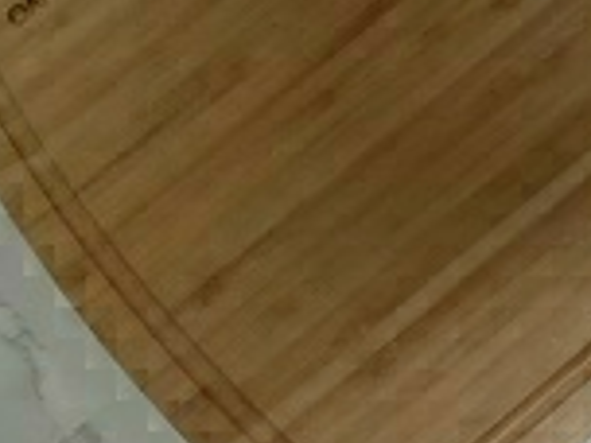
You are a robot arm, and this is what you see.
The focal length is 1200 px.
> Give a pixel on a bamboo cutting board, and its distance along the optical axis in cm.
429,196, 43 cm
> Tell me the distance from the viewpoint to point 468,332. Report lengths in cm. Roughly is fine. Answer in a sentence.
Along the camera's viewing axis, point 468,332 is 41 cm out.
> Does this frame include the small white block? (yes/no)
no
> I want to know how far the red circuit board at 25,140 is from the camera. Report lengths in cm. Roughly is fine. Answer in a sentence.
I don't see a red circuit board.
